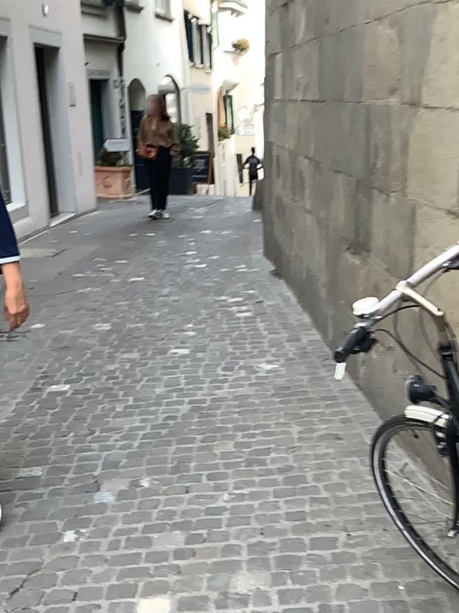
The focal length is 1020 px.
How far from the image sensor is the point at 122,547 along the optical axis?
3389 millimetres

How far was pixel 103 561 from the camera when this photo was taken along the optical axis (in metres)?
3.30

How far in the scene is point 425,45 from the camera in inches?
146

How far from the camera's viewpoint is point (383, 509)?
3454mm

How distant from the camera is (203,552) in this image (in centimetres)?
329

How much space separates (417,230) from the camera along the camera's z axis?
151 inches

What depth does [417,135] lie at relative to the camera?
12.6 feet

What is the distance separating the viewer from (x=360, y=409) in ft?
14.7
